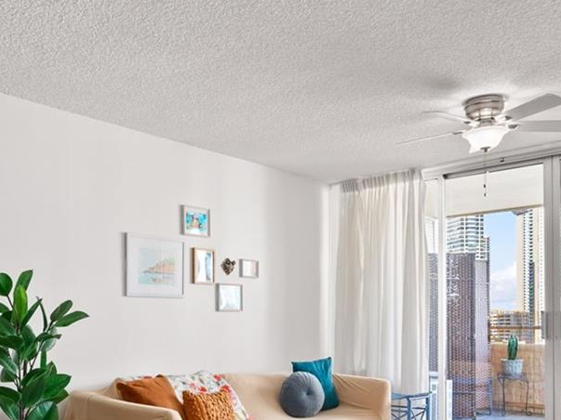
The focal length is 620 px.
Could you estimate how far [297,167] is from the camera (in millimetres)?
5941

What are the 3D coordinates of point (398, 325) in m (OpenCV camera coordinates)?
(1.12, 1.15, 5.92)

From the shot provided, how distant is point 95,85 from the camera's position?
3.83 metres

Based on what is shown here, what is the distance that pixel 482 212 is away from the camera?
5.87 m

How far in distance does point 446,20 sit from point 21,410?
2902mm

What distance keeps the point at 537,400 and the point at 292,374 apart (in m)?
2.19

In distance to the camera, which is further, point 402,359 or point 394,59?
point 402,359

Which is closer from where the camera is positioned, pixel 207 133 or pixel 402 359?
pixel 207 133

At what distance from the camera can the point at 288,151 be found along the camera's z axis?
5396mm

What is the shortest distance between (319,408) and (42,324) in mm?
2131

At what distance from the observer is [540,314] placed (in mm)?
5302

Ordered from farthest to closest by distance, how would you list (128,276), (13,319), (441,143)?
(441,143) → (128,276) → (13,319)

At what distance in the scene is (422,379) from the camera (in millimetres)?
5654

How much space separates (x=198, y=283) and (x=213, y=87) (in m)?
1.71

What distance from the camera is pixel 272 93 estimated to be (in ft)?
13.3

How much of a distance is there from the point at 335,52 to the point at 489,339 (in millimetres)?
3326

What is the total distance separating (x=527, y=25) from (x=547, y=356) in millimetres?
3070

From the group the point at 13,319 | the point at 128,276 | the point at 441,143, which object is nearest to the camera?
the point at 13,319

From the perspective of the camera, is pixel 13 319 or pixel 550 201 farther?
pixel 550 201

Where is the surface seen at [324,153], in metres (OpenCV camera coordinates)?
(0.35, -0.43, 5.48)

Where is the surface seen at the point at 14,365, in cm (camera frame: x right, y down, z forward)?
(-147, 86, 319)

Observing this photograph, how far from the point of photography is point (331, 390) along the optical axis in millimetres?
4843

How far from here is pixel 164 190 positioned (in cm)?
482
